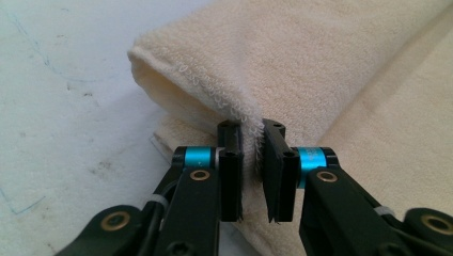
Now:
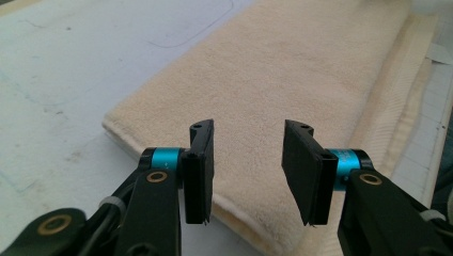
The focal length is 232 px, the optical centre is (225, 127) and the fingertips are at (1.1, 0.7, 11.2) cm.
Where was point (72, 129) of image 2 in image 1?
[103, 123]
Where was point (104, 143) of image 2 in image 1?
[147, 154]
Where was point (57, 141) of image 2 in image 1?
[80, 138]
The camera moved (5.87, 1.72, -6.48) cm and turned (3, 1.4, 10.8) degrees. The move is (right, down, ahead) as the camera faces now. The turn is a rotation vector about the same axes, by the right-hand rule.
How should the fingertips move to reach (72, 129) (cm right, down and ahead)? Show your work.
In image 1: (103, 123)
Lens distortion: small
Without the rotation = (103, 123) rotated by (-3, -1.4, -10.8) degrees = (98, 159)
Shift in y = 159 - 129 = 30 px
Pixels from centre = 159 - 127 = 32 px
Depth = (focal length * move down - pixels from centre * move ahead) / shift = (232 * 1.72 - 32 * (-6.48)) / 30 = (399.04 - (-207.36)) / 30 = 606.4 / 30 = 20.2 cm
Right of the camera ≈ -13.5 cm
Down from the camera ≈ 0.2 cm
From the fingertips = (right, down, depth) - fingertips = (-13.5, 0.2, 20.2) - (1.1, 0.7, 11.2) = (-14.6, -0.5, 9.0) cm
Between the fingers? no
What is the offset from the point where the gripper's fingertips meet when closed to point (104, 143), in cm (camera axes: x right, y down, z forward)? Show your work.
In image 1: (147, 154)
Lens distortion: small
Without the rotation = (147, 154) rotated by (-3, -1.4, -10.8) degrees = (148, 182)
Shift in x = 148 - 104 = 44 px
Pixels from centre = 148 - 225 = -77 px
Depth = (focal length * move right - pixels from centre * move ahead) / shift = (232 * 5.87 - (-77) * (-6.48)) / 44 = (1361.84 - 498.96) / 44 = 862.88 / 44 = 19.6 cm
Right of the camera = (x - centre x) * depth / focal length = (104 - 225) * 19.6 / 232 = -10.2 cm
Down from the camera = (y - centre y) * depth / focal length = (143 - 127) * 19.6 / 232 = 1.4 cm
From the fingertips = (right, down, depth) - fingertips = (-10.2, 1.4, 19.6) - (1.1, 0.7, 11.2) = (-11.3, 0.7, 8.4) cm
Between the fingers? no
